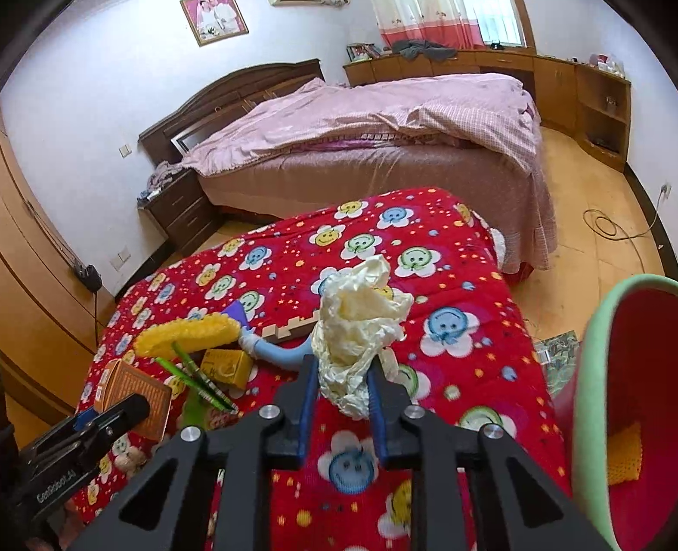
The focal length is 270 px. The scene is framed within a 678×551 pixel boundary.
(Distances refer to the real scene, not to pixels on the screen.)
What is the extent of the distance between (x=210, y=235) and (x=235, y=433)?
6.440ft

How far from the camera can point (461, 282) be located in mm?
183

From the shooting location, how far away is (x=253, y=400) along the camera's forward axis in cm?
16.7

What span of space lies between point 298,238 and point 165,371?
0.21 metres

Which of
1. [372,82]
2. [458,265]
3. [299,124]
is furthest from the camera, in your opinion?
[372,82]

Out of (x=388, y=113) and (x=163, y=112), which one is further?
(x=163, y=112)

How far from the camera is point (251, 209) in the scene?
4.661 feet

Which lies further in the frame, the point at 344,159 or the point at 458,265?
the point at 344,159

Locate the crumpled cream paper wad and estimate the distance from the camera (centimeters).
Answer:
[360, 320], 11.7 centimeters

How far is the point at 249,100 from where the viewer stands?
191.6cm

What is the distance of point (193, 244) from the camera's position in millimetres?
1686

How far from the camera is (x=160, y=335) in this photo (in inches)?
5.92

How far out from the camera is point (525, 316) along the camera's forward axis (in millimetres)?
686

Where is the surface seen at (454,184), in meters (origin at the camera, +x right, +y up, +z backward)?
(0.309, 0.250, -0.638)

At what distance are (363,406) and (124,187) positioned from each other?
220.4 centimetres

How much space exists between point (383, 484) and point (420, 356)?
0.08m

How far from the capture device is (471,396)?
0.12m

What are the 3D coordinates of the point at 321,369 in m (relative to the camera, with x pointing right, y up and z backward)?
(-0.008, -0.041, -0.109)
